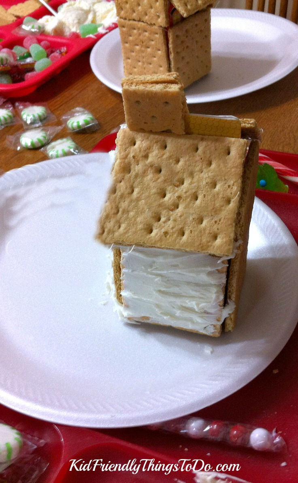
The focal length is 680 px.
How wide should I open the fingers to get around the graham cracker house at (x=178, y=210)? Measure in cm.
7.0 centimeters

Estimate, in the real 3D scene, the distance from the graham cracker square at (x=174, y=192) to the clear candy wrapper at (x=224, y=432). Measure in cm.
11.8 centimeters

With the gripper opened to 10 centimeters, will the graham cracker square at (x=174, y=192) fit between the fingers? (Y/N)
Y

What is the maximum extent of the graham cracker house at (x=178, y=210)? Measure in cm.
12.2 centimeters

